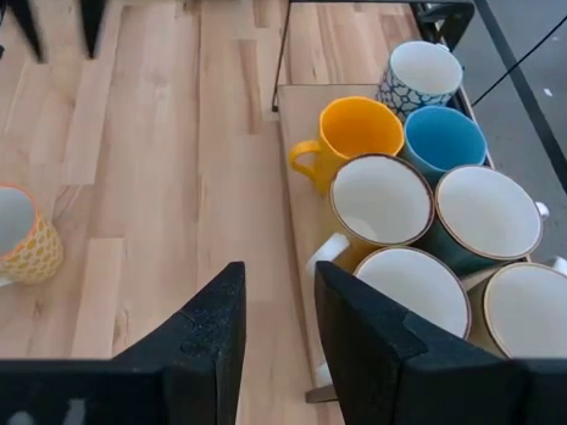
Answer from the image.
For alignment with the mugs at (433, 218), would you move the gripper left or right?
right
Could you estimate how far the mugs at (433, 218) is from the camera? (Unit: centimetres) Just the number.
34.7
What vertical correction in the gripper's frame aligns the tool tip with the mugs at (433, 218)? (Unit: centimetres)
7.5 down
